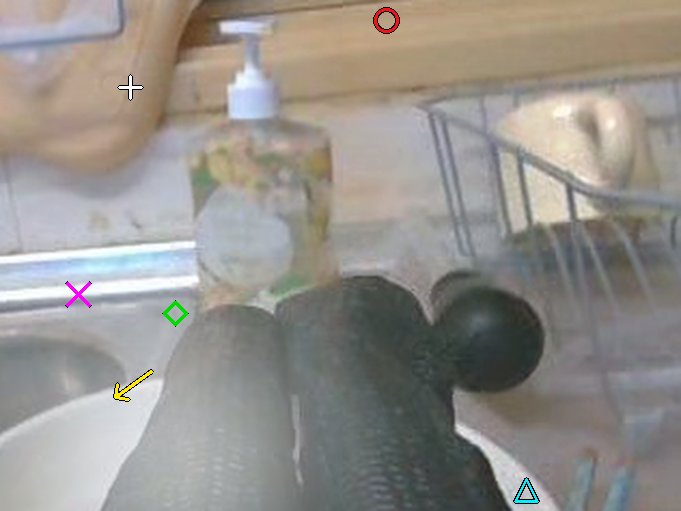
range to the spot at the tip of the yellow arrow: 10.9 in
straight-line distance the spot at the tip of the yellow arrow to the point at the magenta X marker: 12.1 in
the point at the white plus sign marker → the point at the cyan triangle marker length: 16.3 in
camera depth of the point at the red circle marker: 23.9 in
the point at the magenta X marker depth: 22.3 in
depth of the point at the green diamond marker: 21.2 in
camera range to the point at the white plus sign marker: 22.1 in
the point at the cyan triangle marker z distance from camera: 9.3 in
